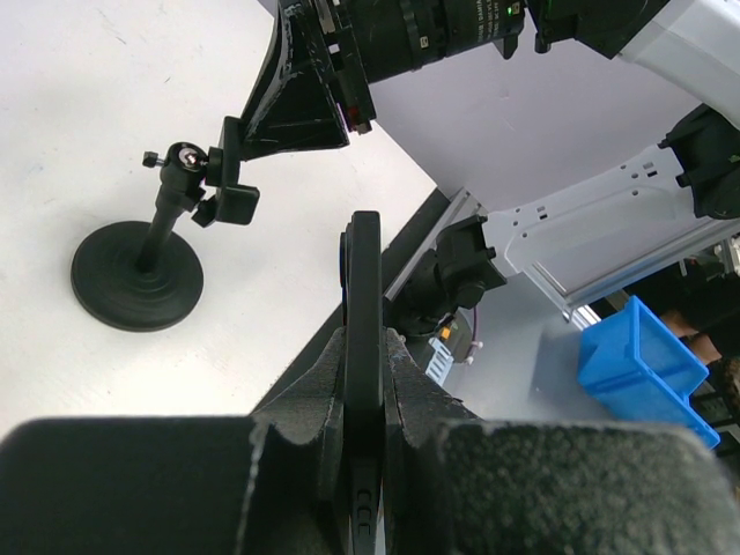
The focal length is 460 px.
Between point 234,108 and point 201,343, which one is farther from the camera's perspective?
point 234,108

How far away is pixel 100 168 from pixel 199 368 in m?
0.228

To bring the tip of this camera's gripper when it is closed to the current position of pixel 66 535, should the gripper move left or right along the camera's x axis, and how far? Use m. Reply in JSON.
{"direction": "left", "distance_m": 0.018}

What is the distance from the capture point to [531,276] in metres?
0.830

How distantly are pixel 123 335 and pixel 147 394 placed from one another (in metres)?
0.057

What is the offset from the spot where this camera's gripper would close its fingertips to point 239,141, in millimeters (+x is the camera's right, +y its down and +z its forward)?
(-91, -117, 166)

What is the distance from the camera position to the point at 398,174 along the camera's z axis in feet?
2.454

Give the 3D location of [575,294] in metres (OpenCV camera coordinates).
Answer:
(0.384, 0.018, 0.855)

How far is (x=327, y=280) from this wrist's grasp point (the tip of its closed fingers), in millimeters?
414

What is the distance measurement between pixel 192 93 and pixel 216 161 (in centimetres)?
33.8

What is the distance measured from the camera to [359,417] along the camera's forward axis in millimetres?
88

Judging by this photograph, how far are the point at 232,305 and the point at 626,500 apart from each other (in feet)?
1.534

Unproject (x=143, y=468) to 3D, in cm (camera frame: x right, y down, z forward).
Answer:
(-1.6, 1.3, 3.2)

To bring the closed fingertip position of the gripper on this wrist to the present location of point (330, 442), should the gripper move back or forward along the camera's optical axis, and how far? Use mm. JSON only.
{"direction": "back", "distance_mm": 88}

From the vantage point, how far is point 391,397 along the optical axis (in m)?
0.088

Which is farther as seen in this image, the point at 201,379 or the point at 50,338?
the point at 201,379

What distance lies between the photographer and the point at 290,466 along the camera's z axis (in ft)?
0.148

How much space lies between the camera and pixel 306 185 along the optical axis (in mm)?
612

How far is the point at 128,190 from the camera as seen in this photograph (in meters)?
0.460

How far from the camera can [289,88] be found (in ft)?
0.940

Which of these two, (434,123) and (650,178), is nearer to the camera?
(650,178)

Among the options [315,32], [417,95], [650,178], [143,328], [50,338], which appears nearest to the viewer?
[315,32]

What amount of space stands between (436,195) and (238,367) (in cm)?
48.8

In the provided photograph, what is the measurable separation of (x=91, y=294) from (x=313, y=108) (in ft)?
0.822

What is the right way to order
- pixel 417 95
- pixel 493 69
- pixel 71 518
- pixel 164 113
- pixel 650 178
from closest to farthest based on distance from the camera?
pixel 71 518
pixel 650 178
pixel 164 113
pixel 493 69
pixel 417 95

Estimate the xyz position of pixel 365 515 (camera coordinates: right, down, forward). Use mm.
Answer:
(-1, 51, 100)

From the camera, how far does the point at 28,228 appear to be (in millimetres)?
390
